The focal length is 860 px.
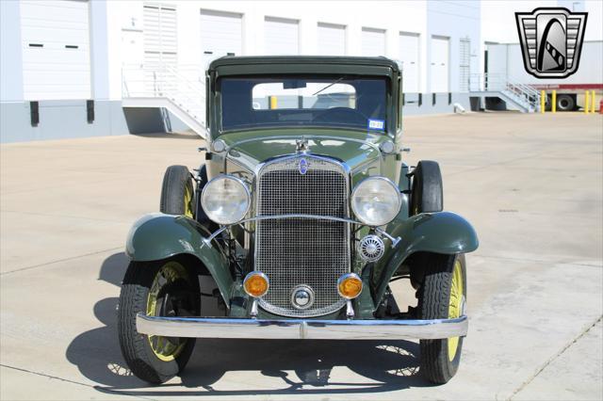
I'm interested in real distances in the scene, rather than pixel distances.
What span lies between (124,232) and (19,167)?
8.14 meters

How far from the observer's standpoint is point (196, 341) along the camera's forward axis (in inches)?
228

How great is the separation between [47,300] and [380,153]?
119 inches

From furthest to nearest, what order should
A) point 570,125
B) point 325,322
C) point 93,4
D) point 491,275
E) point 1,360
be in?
1. point 570,125
2. point 93,4
3. point 491,275
4. point 1,360
5. point 325,322

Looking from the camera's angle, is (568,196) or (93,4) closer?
(568,196)

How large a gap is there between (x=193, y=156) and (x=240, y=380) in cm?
1458

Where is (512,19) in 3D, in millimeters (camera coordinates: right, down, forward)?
(12936, -11141, 52750)

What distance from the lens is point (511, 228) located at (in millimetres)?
10078

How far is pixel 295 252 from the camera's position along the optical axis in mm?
4875

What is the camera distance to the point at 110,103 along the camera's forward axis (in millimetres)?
26156

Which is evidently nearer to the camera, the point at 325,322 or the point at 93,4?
the point at 325,322

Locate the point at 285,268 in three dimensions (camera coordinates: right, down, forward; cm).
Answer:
(-9, 39, 489)

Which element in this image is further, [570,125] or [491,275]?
[570,125]

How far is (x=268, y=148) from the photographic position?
534 centimetres

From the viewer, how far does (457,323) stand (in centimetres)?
455

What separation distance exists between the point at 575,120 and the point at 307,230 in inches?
1244

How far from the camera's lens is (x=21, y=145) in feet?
73.5

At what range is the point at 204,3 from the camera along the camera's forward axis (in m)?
28.9

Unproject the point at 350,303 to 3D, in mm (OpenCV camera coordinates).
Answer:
(279, 582, 4848)

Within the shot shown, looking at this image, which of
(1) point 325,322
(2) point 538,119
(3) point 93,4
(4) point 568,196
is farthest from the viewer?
(2) point 538,119

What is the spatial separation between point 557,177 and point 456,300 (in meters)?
10.6

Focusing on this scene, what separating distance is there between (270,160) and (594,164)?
540 inches

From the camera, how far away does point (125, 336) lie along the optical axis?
4.80m
